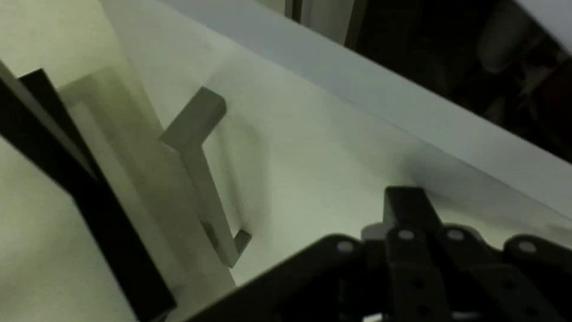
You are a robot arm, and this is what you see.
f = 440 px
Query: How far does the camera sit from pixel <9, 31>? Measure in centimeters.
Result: 120.6cm
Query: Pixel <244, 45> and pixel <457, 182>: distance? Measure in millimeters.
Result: 91mm
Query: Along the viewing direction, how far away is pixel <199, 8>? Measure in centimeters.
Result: 17.0cm
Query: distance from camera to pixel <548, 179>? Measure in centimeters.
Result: 13.4cm
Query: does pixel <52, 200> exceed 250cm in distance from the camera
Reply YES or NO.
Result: NO
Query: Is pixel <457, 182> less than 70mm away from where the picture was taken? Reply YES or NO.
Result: NO
